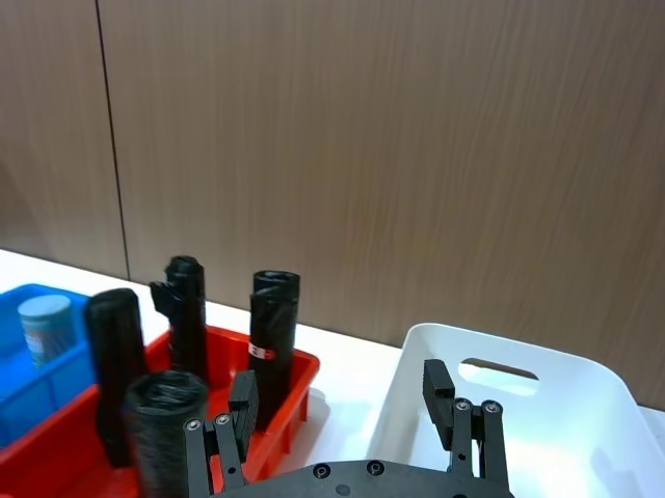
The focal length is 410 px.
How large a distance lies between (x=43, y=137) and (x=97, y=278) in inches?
9.79

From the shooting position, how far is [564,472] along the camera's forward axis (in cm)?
39.9

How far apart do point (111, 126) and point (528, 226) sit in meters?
0.608

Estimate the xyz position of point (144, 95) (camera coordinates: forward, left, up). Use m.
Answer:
(0.589, 0.269, 0.223)

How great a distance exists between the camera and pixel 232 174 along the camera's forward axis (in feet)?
1.926

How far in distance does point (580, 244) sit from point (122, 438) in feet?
1.708

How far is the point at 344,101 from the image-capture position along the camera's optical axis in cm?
50.6

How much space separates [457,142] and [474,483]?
0.432m

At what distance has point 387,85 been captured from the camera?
1.589 feet

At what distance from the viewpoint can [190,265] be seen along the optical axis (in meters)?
0.414

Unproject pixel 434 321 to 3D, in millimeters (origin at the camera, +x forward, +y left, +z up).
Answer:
(568, -145, -99)

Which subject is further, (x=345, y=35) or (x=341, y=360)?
(x=341, y=360)

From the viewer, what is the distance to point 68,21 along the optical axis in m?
0.581

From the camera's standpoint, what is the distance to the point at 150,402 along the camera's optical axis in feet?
0.780

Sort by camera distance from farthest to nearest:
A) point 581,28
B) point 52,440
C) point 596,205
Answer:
1. point 596,205
2. point 581,28
3. point 52,440

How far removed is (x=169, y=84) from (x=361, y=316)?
1.406 feet

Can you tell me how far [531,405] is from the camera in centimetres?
42.2

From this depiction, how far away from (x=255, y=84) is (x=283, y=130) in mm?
69

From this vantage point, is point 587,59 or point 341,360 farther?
point 341,360

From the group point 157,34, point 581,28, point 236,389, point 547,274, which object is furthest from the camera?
point 157,34

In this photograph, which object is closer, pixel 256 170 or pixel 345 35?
pixel 345 35

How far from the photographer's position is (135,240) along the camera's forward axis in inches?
26.85

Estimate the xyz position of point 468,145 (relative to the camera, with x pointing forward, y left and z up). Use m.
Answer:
(0.479, -0.162, 0.122)
